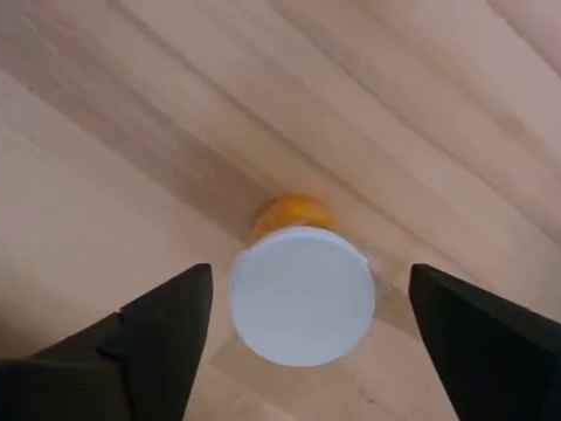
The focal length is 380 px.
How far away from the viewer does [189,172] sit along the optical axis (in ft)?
0.57

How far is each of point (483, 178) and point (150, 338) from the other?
6.45 inches

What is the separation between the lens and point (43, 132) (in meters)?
0.17

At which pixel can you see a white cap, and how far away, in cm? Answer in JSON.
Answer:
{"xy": [302, 296], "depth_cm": 11.7}

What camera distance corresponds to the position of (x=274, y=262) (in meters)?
0.12

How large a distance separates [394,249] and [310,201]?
0.160ft

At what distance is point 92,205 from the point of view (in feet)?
0.58

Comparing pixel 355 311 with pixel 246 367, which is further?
pixel 246 367

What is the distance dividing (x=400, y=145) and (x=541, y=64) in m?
0.07

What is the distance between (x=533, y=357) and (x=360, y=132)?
0.12 metres

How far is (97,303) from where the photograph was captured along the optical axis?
0.19 m

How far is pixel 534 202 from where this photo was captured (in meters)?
0.18

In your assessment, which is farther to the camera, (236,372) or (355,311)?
(236,372)

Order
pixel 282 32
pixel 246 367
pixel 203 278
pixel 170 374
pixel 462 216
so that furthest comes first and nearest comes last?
pixel 246 367, pixel 462 216, pixel 282 32, pixel 203 278, pixel 170 374

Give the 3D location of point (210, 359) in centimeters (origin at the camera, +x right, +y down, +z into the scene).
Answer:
(-3.7, 7.8, 20.0)

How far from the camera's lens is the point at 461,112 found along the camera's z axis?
16.8cm

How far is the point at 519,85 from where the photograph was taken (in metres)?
0.17

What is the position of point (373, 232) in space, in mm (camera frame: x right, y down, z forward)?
(44, 10, 182)
